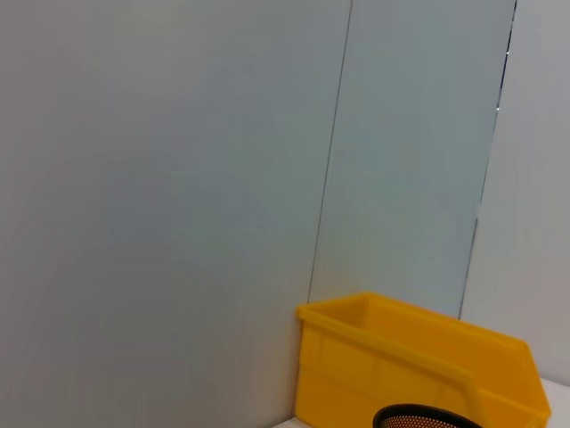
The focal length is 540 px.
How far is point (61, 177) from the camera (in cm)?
34.1
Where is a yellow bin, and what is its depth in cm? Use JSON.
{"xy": [377, 351], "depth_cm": 49.0}
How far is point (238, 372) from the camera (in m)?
0.50
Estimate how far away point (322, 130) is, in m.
0.53
